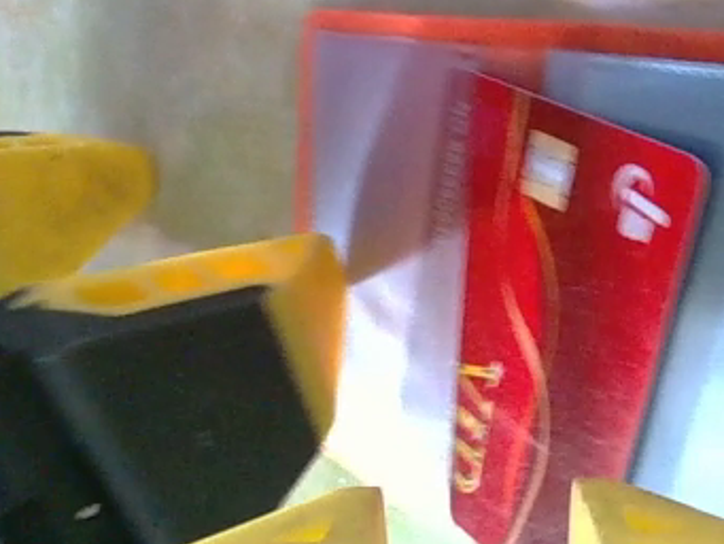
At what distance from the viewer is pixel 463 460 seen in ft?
0.529

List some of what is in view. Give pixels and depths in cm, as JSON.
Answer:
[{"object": "red card", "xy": [574, 302], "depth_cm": 13.2}]

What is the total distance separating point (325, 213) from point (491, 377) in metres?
0.061

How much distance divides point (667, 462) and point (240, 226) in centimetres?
12.9

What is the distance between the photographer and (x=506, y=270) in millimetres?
144

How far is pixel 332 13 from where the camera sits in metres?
0.178

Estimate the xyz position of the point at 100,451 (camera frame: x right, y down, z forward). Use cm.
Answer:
(-3.9, 2.7, 13.2)

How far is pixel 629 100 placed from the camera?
0.122 meters

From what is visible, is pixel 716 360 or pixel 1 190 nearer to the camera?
pixel 716 360

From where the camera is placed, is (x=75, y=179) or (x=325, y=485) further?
(x=75, y=179)

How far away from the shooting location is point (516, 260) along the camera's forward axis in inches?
5.57

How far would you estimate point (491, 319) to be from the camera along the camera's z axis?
0.489 ft

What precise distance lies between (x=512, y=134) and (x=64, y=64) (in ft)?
0.641

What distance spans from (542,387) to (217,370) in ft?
0.177

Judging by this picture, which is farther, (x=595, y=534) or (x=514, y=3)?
(x=514, y=3)

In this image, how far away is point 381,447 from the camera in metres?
0.191

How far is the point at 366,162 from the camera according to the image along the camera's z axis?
0.178 meters

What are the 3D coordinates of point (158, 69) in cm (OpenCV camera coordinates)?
(-5.7, -5.7, 23.7)
